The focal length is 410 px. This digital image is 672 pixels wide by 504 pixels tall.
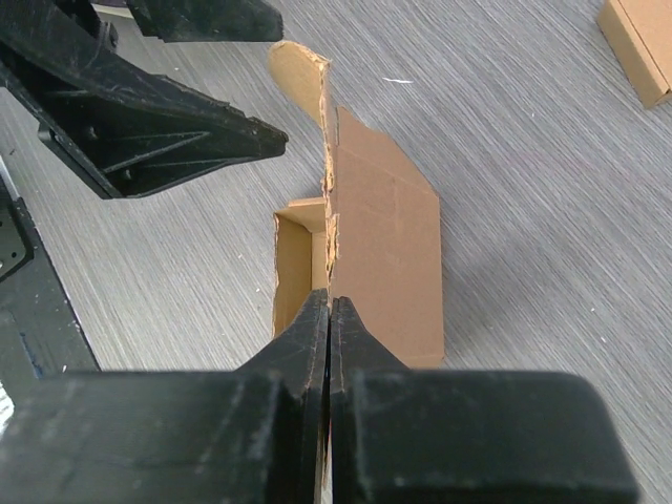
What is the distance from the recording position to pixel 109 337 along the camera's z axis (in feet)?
1.261

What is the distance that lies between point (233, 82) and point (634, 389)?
408 millimetres

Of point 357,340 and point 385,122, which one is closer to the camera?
point 357,340

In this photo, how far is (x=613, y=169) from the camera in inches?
11.73

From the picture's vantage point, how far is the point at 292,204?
29.4 centimetres

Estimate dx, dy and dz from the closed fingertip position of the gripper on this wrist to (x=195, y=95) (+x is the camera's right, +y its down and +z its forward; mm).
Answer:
(-53, -79, 11)

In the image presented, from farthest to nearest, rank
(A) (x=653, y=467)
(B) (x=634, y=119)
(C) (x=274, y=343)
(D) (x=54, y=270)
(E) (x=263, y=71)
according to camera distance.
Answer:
(D) (x=54, y=270)
(E) (x=263, y=71)
(B) (x=634, y=119)
(A) (x=653, y=467)
(C) (x=274, y=343)

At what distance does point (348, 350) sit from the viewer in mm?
91

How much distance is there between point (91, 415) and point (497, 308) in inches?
12.13

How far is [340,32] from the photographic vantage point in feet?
1.196

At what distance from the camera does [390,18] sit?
355 millimetres

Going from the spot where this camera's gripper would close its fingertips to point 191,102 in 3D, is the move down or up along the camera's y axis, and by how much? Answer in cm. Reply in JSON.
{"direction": "up", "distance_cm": 7.6}

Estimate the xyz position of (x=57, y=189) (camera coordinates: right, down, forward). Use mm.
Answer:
(-290, -64, 421)

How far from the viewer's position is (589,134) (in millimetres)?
305

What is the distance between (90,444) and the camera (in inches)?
1.22

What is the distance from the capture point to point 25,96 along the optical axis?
0.125 m

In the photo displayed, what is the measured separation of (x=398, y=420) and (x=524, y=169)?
0.322 m

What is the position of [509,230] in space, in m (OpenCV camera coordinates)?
(0.130, -0.016, 0.311)

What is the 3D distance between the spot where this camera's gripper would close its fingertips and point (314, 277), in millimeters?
185

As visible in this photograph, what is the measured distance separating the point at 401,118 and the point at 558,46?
0.429ft

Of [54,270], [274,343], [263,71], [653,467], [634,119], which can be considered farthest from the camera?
[54,270]

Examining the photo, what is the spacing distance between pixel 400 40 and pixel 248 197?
0.621 ft

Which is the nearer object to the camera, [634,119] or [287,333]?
[287,333]

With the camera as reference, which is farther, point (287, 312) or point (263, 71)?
point (263, 71)

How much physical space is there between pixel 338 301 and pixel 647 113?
304 mm

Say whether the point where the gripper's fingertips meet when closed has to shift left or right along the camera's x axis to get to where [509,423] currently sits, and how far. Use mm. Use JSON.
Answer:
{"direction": "right", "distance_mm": 16}

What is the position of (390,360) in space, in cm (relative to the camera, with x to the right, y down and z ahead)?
(1.1, 2.3, 8.7)
